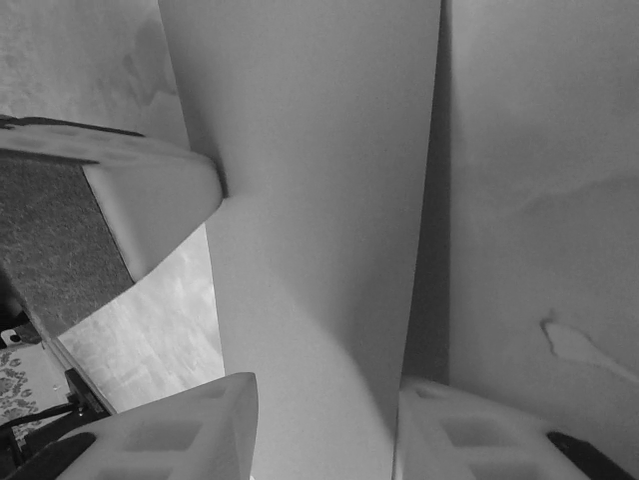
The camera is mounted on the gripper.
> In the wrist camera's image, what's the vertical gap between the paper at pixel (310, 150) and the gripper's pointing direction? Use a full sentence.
In the end effector frame, the vertical misalignment between the approach axis and the paper at pixel (310, 150) is 0.050 m up.
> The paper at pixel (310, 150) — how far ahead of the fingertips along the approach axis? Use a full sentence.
Along the gripper's pointing direction, the paper at pixel (310, 150) lies ahead of the fingertips by 0.032 m.
